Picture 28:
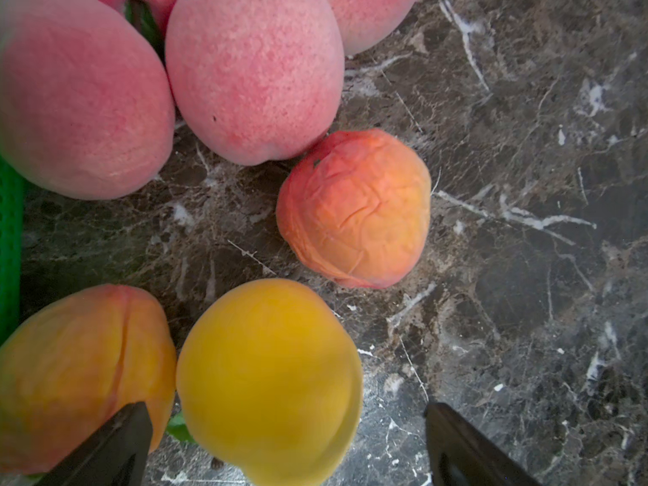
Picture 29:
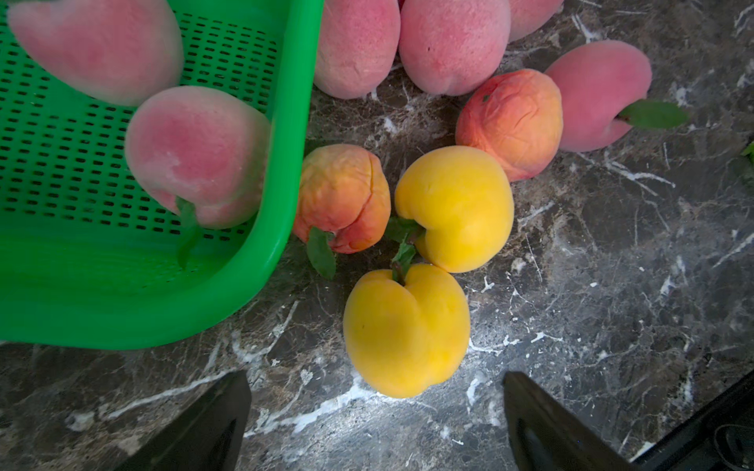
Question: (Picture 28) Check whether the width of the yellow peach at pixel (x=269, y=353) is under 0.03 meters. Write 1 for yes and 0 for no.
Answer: 0

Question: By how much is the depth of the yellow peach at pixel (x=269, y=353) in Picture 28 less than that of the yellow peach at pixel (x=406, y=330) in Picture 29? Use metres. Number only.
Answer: 0.042

